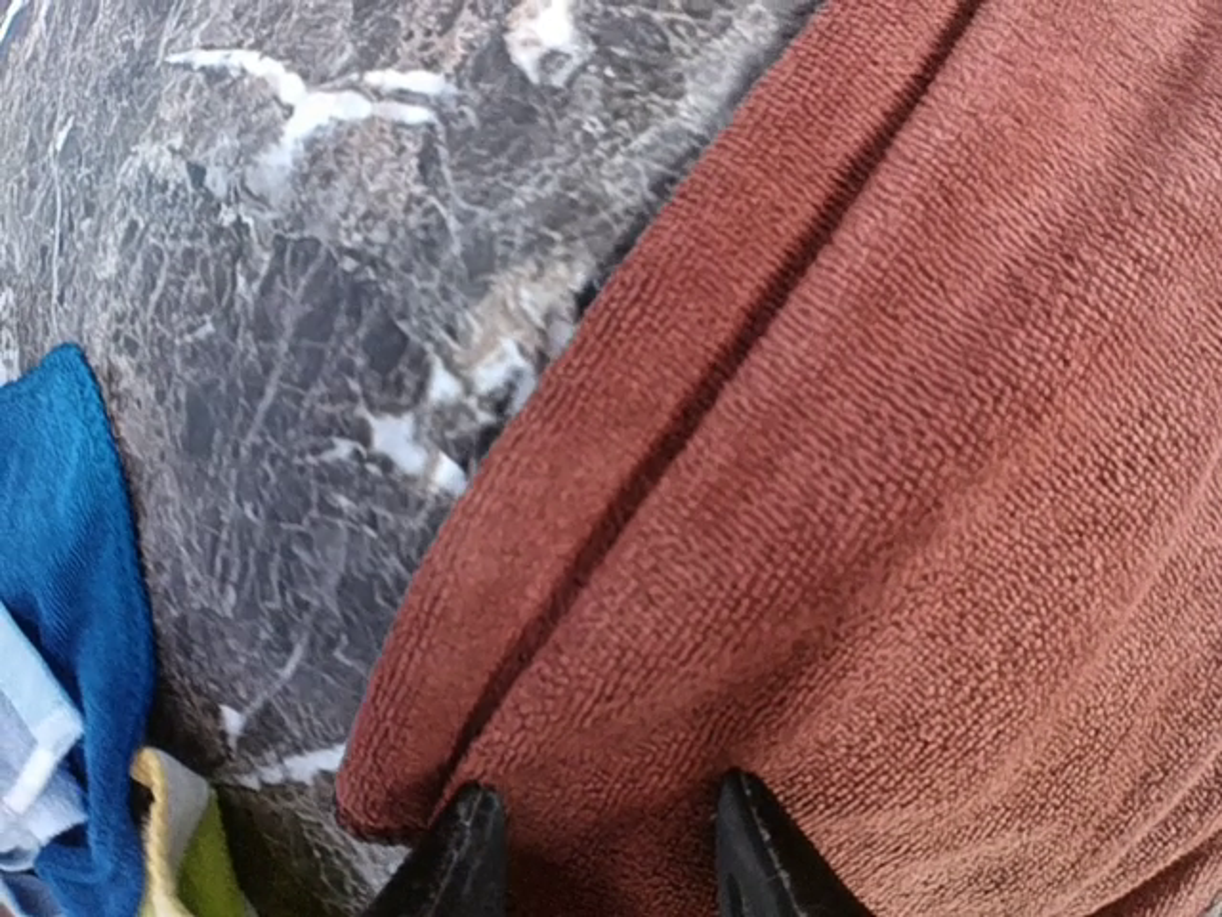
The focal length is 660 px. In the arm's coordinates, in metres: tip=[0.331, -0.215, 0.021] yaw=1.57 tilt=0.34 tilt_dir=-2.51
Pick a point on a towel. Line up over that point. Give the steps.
Towel: pixel (846, 520)
Going straight down, the gripper lands at: (610, 807)
Offset right in the picture ≈ 0.031 m
Offset up in the picture ≈ 0.049 m
Picture right, in the arm's axes = (cos(yaw), sin(yaw)) = (cos(1.57), sin(1.57)) = (0.001, 1.000)
Picture up, in the arm's axes = (-sin(yaw), cos(yaw)) = (-1.000, 0.001)
Move = offset right · picture right + offset up · picture up = 0.031 · (0.001, 1.000) + 0.049 · (-1.000, 0.001) = (-0.049, 0.031) m
Goal = tip + move = (0.331, -0.215) + (-0.049, 0.031) = (0.282, -0.184) m
Distance to move = √((-0.049)² + 0.031²) = 0.058 m
Lined up before the move (within 0.02 m)? 0.058 ≥ 0.02, so no
